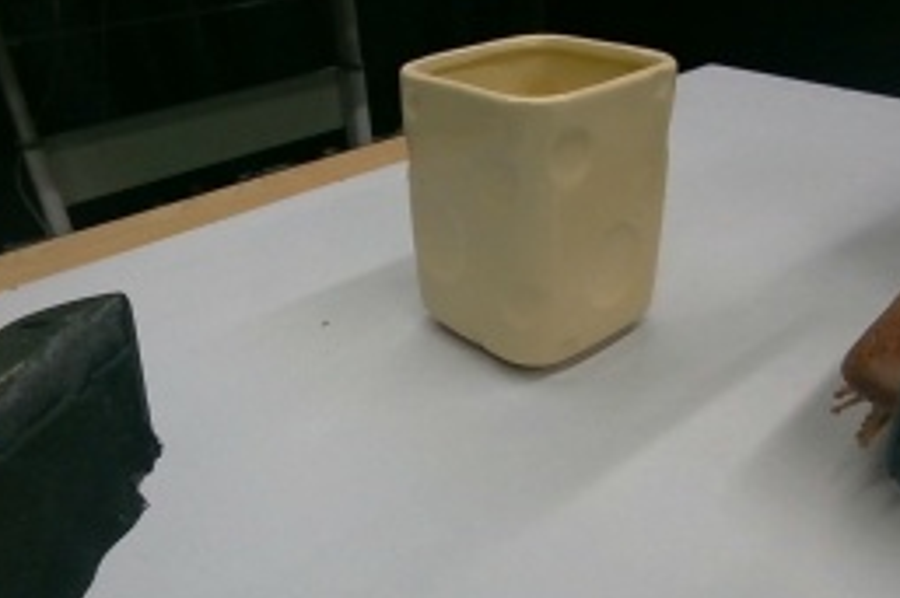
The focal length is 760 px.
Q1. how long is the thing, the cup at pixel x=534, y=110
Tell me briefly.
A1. Lengthwise, the cup at pixel x=534, y=110 comes in at around 13.8 cm.

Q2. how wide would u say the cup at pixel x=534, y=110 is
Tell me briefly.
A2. The cup at pixel x=534, y=110 is roughly 9.7 cm across.

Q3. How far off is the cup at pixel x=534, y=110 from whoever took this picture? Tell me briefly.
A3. The camera sees the cup at pixel x=534, y=110 at a depth of 24.1 cm.

